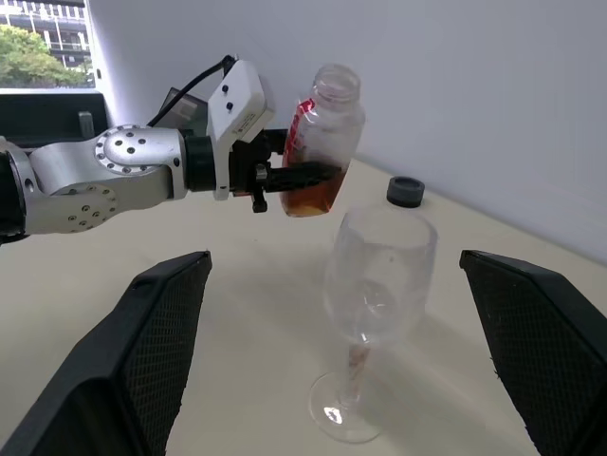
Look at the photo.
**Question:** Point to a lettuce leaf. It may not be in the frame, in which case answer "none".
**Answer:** none

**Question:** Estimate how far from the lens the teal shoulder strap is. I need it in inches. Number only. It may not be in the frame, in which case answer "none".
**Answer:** none

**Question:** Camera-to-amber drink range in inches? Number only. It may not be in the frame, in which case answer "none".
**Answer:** 14.1

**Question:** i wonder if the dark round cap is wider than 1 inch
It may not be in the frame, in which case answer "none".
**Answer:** yep

